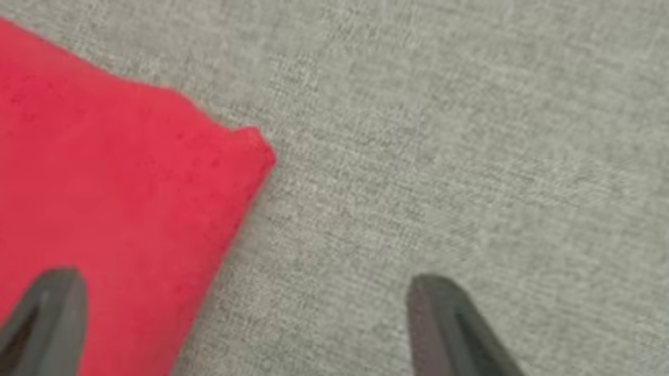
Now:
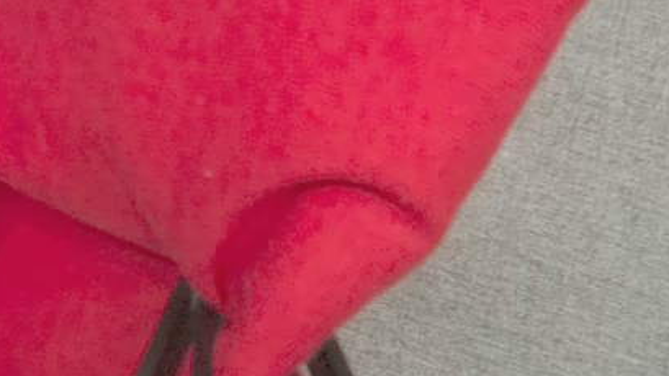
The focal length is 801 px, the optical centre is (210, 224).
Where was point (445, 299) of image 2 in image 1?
out of view
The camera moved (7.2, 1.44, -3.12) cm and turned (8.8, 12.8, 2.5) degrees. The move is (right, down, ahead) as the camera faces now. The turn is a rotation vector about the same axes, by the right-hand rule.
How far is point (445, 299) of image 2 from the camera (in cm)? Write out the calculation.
Same point in image 1: out of view, so can't triangulate
Estimated depth ≈ 21.4 cm
